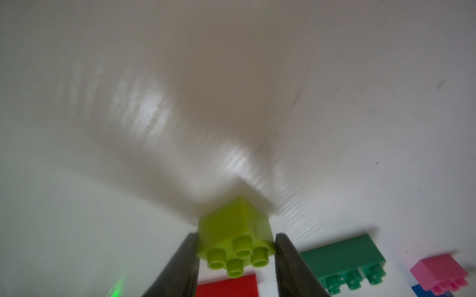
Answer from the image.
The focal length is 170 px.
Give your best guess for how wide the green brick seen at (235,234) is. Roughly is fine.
It measures about 4 cm.
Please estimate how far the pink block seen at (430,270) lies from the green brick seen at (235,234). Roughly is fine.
They're about 24 cm apart.
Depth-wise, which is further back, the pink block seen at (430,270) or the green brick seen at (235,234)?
Looks like the pink block.
